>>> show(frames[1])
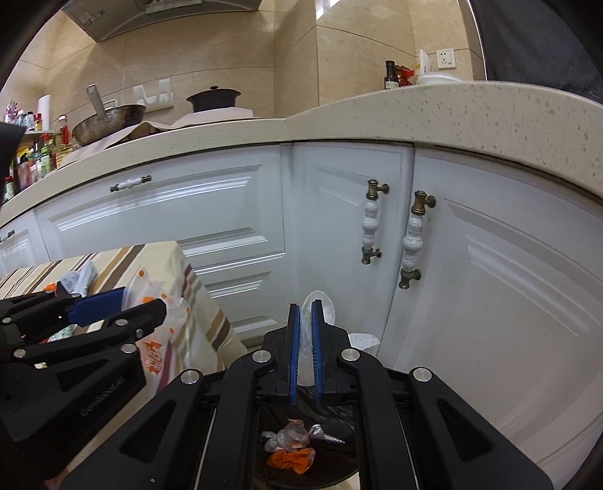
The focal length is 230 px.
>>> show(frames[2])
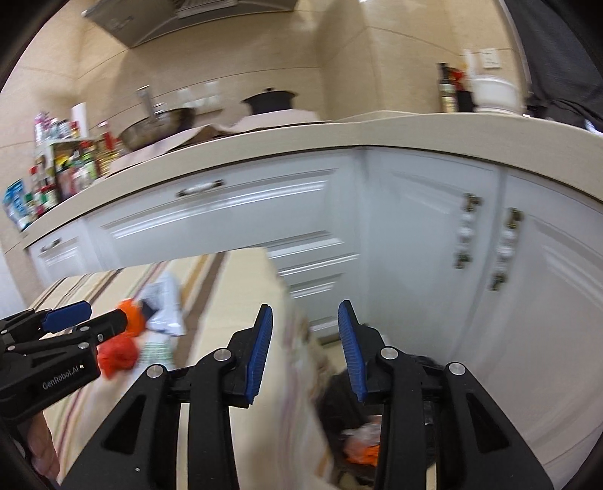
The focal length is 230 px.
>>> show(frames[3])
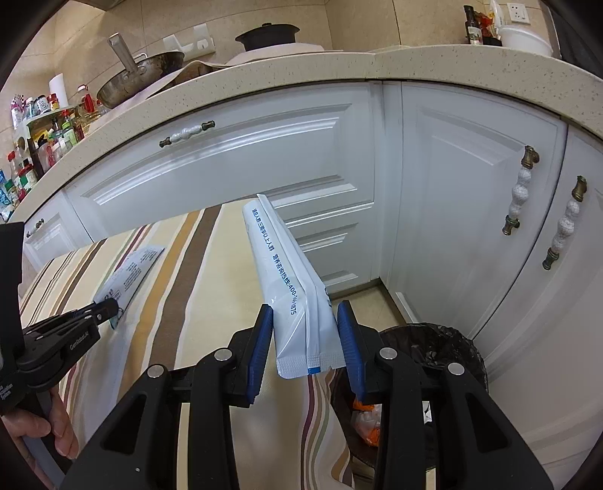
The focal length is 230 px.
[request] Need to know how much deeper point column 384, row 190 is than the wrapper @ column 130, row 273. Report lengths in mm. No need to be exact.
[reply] 355
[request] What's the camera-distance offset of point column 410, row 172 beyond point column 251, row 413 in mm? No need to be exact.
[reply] 321
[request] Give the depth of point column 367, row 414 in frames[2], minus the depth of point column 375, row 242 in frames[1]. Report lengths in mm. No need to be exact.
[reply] 58
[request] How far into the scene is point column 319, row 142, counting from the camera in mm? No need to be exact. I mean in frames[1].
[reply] 427
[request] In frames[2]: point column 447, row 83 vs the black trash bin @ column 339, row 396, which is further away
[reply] point column 447, row 83
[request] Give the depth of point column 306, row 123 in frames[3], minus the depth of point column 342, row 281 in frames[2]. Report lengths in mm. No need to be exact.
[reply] -300
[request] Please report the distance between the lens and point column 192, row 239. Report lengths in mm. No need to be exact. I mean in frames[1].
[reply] 561
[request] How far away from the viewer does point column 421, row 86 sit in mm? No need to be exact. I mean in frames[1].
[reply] 153
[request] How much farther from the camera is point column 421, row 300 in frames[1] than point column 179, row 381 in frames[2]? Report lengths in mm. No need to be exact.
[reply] 196
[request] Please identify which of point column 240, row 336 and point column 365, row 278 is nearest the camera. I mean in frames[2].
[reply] point column 240, row 336
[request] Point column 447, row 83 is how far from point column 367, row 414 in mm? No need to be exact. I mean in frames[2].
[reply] 920
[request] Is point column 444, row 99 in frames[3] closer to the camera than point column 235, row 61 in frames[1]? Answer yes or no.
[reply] yes
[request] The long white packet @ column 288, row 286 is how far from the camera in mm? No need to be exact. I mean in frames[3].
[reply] 121
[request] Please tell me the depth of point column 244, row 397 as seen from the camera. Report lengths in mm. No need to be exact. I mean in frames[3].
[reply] 63
